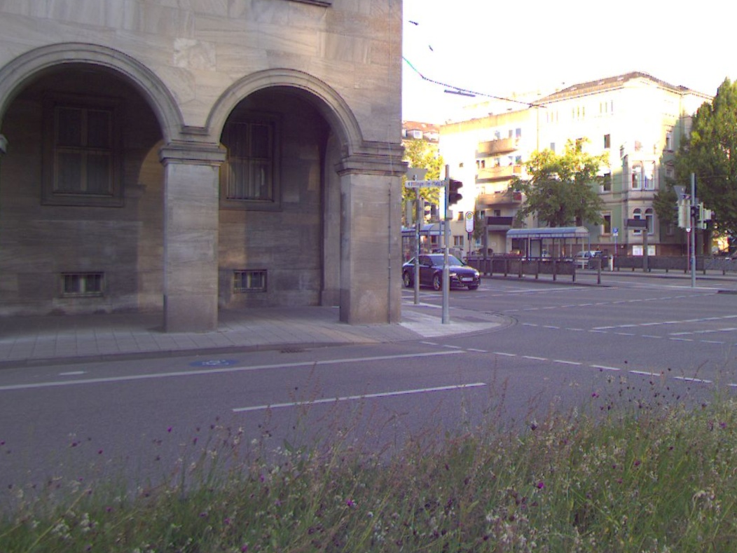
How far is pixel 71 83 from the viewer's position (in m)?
16.1

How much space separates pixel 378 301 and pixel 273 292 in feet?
12.3

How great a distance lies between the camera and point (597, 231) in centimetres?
6333

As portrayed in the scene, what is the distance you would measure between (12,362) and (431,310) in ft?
29.7

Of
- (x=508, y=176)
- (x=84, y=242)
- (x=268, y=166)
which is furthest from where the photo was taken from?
(x=508, y=176)

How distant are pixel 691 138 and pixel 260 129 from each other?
47329mm

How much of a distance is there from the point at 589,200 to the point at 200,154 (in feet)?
184

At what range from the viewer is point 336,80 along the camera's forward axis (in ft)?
48.1

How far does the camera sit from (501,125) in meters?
73.1

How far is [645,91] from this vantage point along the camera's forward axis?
6019 cm

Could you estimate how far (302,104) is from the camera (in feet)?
59.1

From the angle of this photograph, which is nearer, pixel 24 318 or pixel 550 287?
pixel 24 318

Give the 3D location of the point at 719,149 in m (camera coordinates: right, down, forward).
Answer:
(27.62, -9.56, 50.75)

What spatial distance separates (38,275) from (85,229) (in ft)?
4.23

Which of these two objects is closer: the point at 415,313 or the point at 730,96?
the point at 415,313

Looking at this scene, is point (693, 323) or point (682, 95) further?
point (682, 95)

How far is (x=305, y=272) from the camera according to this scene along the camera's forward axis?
18.2 m

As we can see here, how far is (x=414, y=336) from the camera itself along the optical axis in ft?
43.3

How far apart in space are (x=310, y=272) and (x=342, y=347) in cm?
652

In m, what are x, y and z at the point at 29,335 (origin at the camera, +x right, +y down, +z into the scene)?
(-5.67, 0.93, 12.79)

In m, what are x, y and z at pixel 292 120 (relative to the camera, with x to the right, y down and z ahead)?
(-1.90, -3.85, 17.93)

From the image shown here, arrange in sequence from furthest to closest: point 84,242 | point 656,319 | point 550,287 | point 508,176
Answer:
point 508,176 → point 550,287 → point 84,242 → point 656,319

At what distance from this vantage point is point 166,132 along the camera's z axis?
44.3 ft
